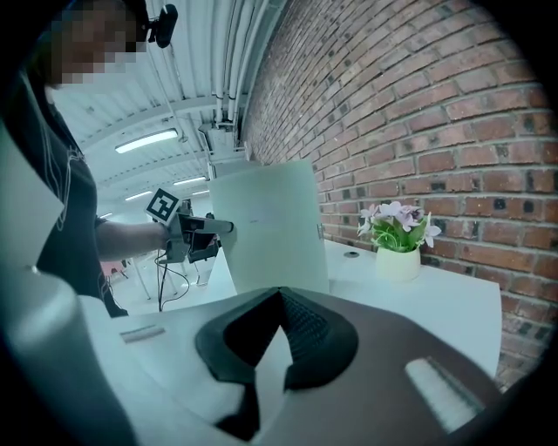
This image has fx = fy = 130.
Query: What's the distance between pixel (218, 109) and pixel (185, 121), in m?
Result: I get 1.00 m.
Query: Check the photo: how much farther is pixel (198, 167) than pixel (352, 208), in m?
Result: About 3.02 m.
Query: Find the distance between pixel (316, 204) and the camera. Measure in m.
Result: 0.28 m, roughly.
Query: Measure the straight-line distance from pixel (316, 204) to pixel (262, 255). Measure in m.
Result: approx 0.17 m
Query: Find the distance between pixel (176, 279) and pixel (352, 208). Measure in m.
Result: Just about 3.03 m.
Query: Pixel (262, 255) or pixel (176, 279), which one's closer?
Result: Going with pixel (262, 255).
